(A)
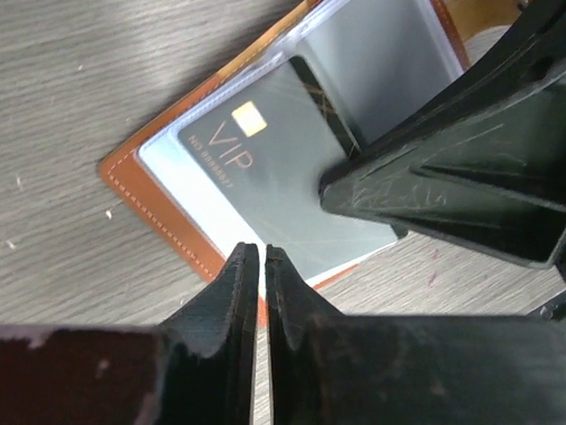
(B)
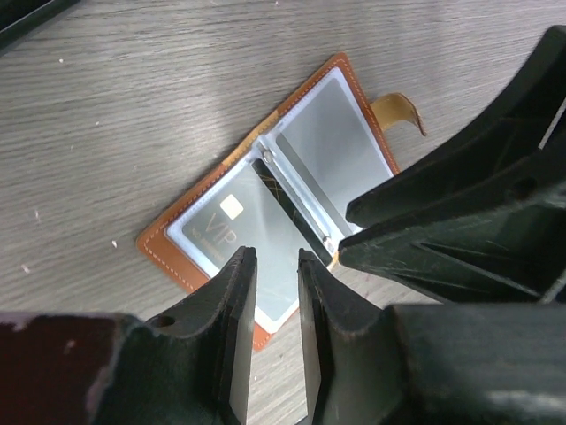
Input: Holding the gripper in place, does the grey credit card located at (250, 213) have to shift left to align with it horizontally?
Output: No
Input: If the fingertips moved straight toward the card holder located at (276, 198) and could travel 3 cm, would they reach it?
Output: No
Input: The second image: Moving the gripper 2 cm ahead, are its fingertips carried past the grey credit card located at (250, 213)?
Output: No
